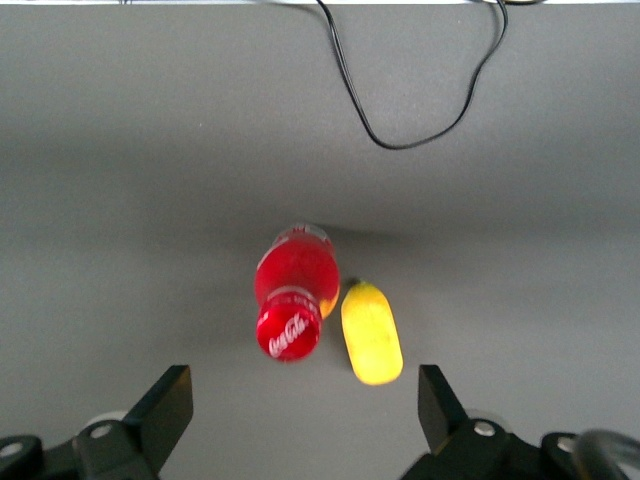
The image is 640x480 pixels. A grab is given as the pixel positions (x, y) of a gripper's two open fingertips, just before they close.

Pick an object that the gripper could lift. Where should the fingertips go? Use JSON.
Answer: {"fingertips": [[243, 290], [341, 300]]}

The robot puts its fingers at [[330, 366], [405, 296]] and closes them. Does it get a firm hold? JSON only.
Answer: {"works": true}

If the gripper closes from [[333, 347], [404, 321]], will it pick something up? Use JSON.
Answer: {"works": true}

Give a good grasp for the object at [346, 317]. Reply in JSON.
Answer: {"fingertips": [[331, 336], [403, 318]]}

